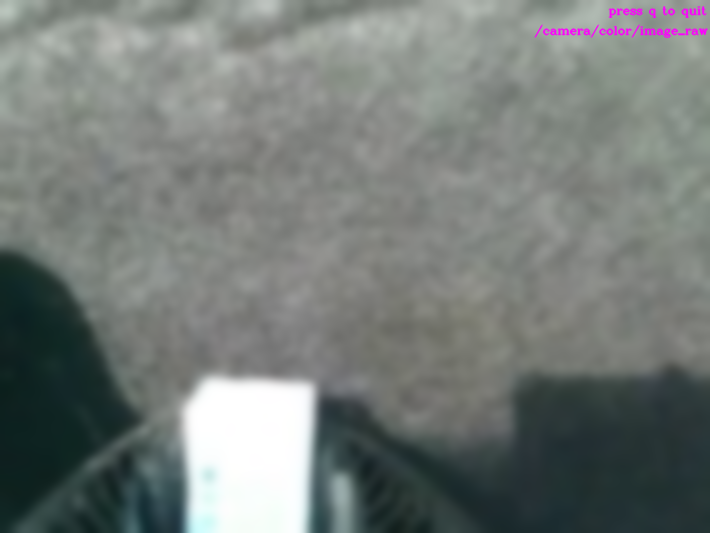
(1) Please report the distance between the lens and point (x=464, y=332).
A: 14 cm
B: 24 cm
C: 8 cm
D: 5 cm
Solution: A: 14 cm
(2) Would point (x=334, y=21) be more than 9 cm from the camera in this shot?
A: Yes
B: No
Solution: A: Yes
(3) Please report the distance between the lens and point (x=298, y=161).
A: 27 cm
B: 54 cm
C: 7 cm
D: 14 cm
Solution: D: 14 cm
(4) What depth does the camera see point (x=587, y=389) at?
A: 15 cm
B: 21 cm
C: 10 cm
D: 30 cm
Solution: A: 15 cm
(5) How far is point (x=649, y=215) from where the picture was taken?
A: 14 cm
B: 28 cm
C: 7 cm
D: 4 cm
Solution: A: 14 cm
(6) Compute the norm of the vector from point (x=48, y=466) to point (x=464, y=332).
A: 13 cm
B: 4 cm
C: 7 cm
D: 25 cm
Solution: C: 7 cm
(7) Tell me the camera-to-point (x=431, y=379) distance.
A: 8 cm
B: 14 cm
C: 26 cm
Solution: B: 14 cm
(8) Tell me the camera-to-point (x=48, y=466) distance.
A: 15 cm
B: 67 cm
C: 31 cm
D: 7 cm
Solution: A: 15 cm
